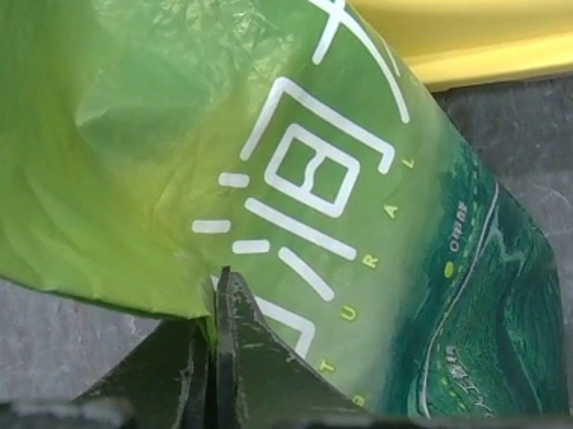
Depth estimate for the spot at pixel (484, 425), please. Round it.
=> Close to 3 centimeters.
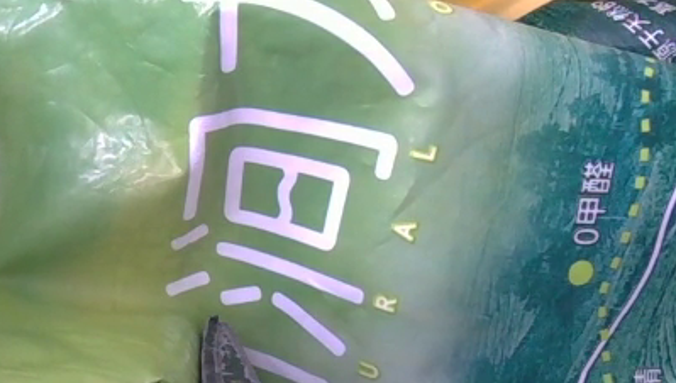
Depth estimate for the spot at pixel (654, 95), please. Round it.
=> Close to 14 centimeters.
